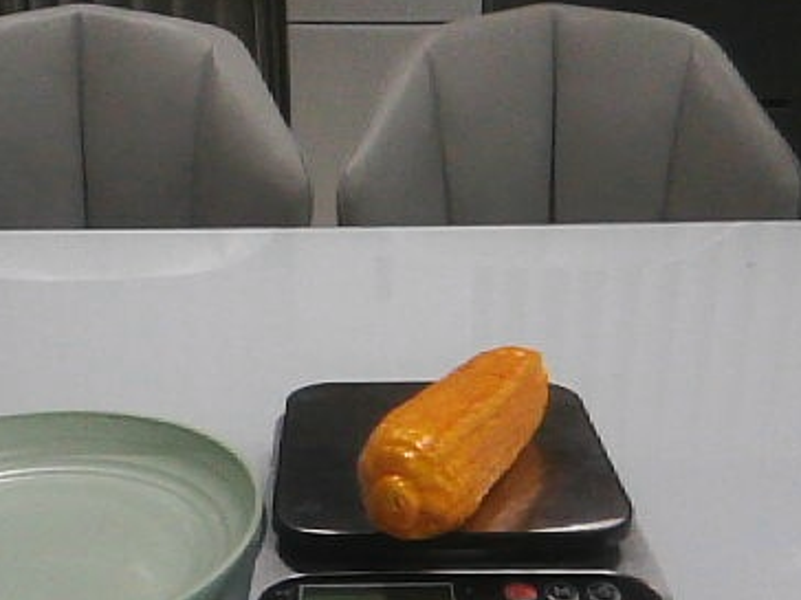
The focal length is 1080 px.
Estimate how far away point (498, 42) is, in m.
1.226
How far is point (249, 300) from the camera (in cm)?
78.3
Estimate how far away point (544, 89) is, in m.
1.233
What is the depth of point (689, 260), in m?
0.859
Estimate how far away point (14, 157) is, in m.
1.184
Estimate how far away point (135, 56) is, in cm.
120.8
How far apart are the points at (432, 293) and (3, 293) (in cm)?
31.6
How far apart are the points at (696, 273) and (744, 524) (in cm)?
40.0
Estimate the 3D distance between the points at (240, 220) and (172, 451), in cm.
69.0
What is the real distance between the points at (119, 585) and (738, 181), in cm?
90.4
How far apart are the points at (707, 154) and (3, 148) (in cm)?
75.8
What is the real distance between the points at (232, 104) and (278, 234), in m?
0.163
